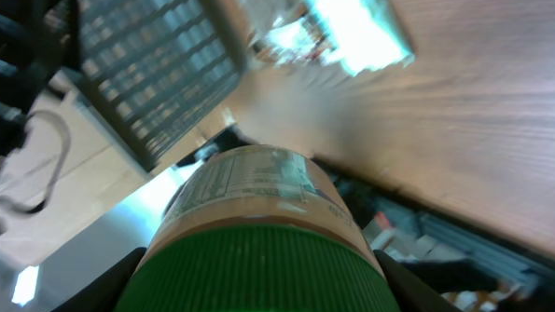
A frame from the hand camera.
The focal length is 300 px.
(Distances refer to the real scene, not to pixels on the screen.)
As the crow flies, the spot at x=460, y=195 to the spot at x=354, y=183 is 17.4 centimetres.
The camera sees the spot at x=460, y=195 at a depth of 36.4 centimetres.
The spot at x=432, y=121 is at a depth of 32.5 centimetres.
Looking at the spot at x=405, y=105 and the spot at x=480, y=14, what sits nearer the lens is the spot at x=480, y=14.
